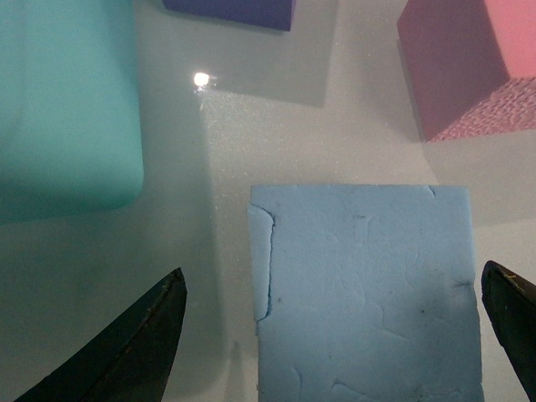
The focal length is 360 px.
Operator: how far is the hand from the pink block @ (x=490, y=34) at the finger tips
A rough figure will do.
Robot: 9 cm
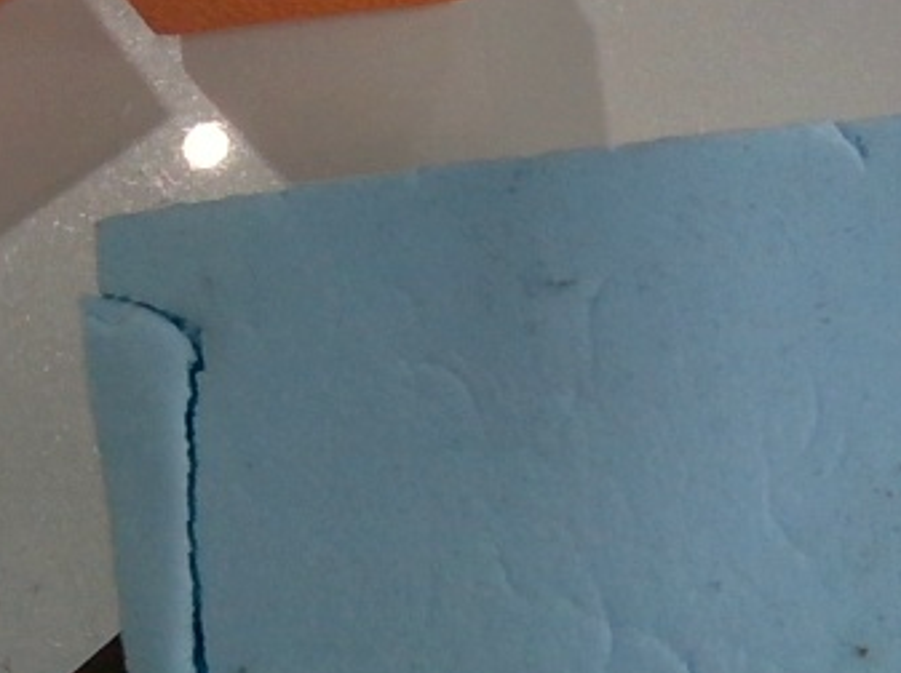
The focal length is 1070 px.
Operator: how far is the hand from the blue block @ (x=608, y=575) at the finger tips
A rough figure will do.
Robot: 3 cm
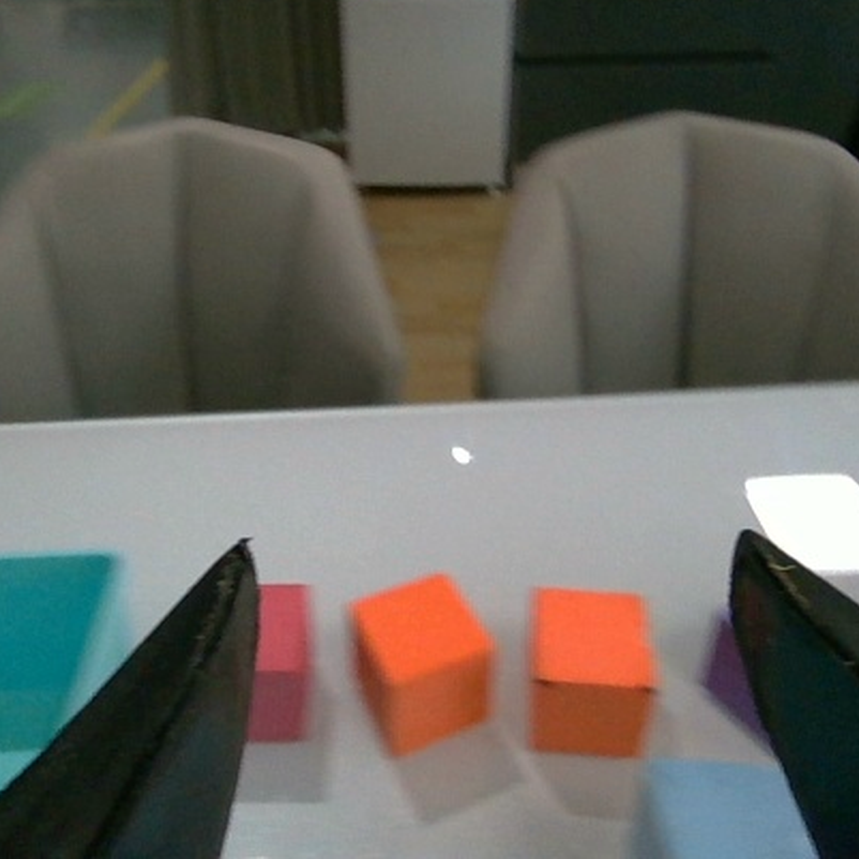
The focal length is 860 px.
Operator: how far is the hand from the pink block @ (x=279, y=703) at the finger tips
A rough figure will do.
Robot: 38 cm
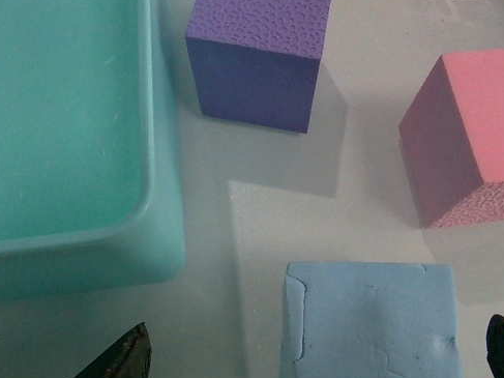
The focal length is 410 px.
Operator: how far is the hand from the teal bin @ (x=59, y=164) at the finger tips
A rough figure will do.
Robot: 18 cm
